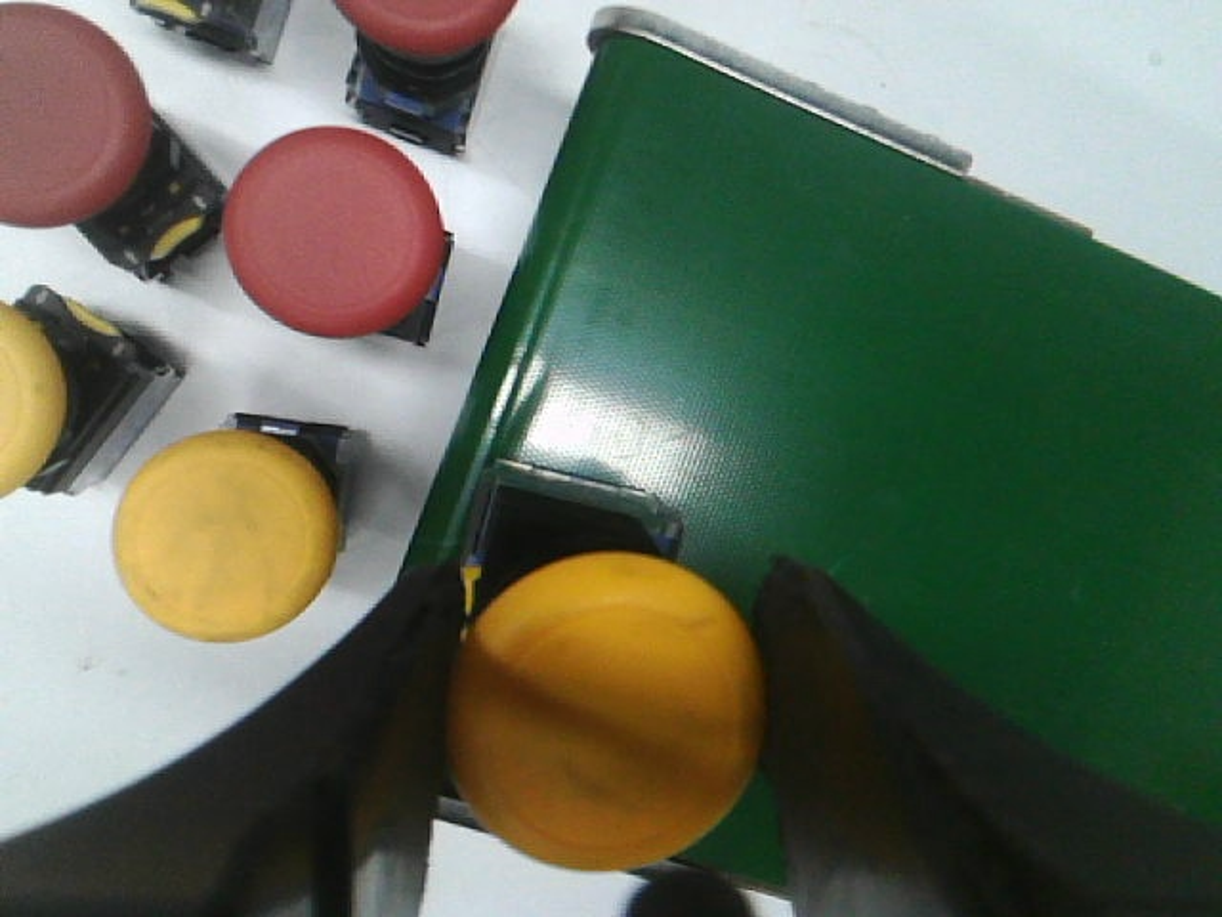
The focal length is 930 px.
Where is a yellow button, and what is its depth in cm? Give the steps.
Position in the image: (226, 524)
Opposite edges: (179, 442), (272, 628)
Size in pixels = √((272 − 179)² + (628 − 442)²) = 208 px
Physical size ≈ 3.7 cm
Depth = focal length × physical size / size in pixels = 930 × 3.7 / 208 = 16.5 cm
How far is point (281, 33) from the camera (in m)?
0.23
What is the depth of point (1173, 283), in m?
0.20
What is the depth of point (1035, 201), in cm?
27.2
